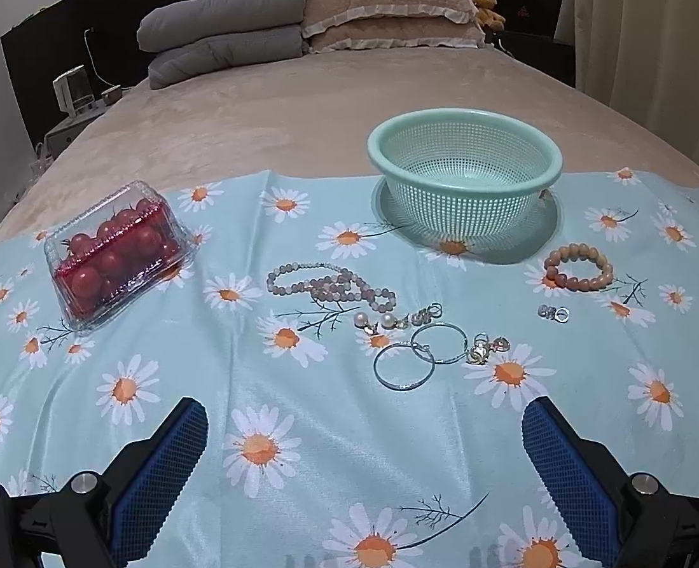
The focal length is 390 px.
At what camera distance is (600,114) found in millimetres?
712

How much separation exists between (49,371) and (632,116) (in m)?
1.830

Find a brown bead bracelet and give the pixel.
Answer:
[579,267]

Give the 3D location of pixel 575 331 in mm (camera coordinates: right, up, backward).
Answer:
(188, -39, -287)

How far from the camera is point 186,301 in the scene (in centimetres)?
34.3

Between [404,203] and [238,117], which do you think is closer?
[404,203]

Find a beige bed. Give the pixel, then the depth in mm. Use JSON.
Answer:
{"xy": [301, 112], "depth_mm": 703}

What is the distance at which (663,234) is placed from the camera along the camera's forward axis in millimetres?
360

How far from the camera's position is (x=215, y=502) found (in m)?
0.213

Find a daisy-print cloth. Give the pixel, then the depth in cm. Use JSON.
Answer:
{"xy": [301, 486], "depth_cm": 22.0}

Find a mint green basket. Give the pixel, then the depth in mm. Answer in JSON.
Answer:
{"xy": [464, 170], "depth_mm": 478}

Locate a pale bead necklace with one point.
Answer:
(329, 284)

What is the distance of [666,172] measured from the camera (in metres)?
0.503

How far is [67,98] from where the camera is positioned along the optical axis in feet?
4.141

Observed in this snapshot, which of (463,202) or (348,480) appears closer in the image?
(348,480)

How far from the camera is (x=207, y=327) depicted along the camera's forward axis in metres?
0.315

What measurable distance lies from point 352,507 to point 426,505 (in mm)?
45

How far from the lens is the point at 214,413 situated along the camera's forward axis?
25.6cm

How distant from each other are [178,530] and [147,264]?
0.266 m

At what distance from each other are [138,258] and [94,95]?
1.704 meters

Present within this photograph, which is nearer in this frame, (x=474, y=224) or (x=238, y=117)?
(x=474, y=224)

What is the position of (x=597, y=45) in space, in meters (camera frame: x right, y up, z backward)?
(1.037, 1.022, -1.183)
